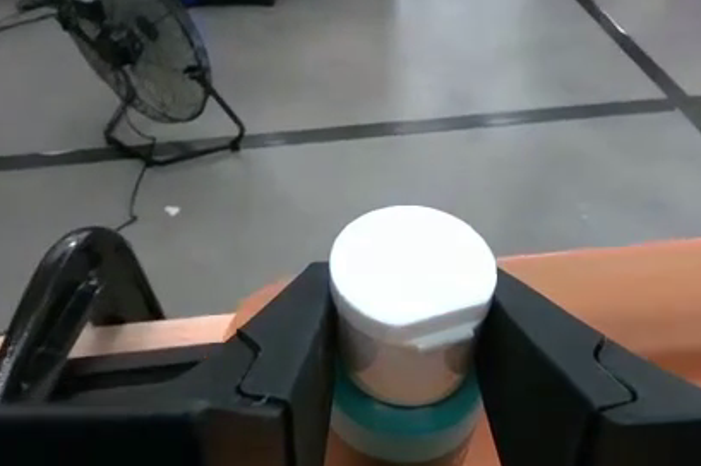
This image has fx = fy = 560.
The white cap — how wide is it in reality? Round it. about 0.02 m
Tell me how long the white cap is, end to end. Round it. about 0.03 m
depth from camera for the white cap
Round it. about 0.09 m
